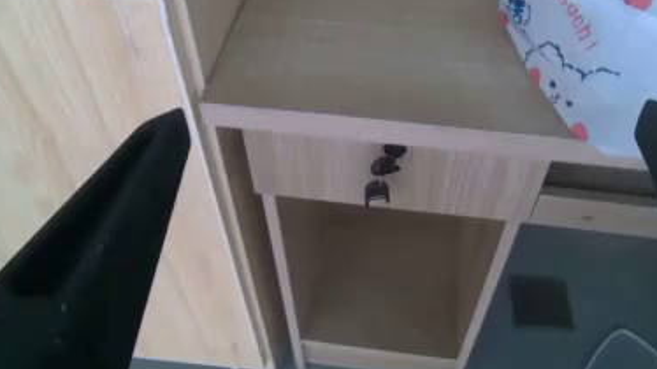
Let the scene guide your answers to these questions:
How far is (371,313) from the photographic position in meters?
0.98

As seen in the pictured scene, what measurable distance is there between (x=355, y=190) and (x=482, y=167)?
12.7 cm

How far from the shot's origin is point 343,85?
0.51m

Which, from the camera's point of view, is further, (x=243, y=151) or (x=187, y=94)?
(x=243, y=151)

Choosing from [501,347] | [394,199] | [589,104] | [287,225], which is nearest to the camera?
[589,104]

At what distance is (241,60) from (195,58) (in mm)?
59

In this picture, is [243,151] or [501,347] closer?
[243,151]

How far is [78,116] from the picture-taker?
53.6 centimetres

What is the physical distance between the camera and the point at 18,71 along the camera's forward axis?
50.0 centimetres

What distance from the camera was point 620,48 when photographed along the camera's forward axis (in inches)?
16.34

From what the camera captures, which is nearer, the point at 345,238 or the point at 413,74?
the point at 413,74

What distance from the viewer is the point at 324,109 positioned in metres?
0.49

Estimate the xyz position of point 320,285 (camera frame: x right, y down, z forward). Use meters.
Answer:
(-0.012, 0.173, 1.010)

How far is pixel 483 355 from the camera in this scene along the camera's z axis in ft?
3.42

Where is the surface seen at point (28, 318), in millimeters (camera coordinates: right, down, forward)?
(-39, 17, 78)

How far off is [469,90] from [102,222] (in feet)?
1.47

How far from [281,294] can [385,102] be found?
483 millimetres

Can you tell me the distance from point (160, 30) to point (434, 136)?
0.23 meters

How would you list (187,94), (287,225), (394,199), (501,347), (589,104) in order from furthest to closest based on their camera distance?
(501,347)
(287,225)
(394,199)
(187,94)
(589,104)

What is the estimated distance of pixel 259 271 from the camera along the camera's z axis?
2.525ft

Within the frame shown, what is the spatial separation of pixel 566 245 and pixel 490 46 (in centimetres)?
74.3

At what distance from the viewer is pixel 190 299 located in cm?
79.9

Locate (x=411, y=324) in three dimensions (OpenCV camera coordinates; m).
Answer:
(0.140, 0.231, 0.969)
